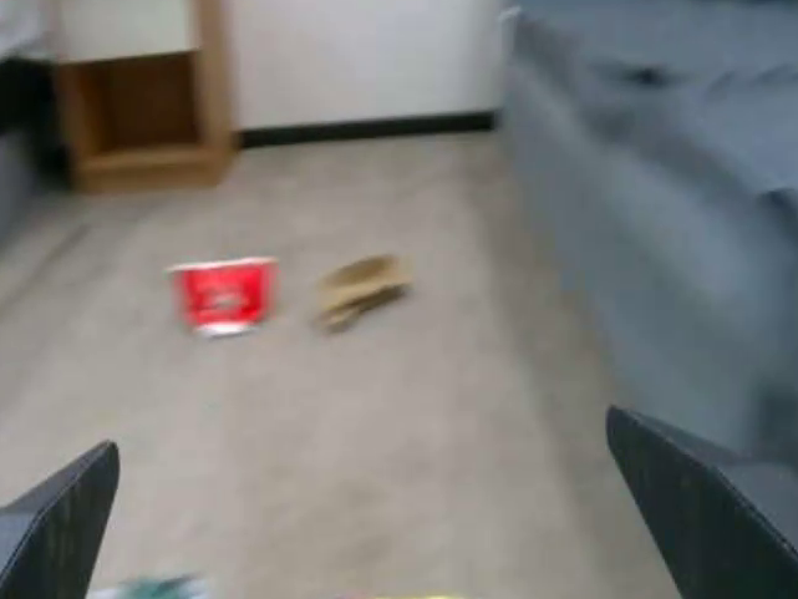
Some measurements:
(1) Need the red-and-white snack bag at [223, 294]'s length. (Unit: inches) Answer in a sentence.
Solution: The true length of the red-and-white snack bag at [223, 294], not its pixel size, is 6.1 inches.
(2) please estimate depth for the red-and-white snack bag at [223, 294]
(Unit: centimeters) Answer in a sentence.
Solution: The red-and-white snack bag at [223, 294] is at a depth of 106.1 centimeters.
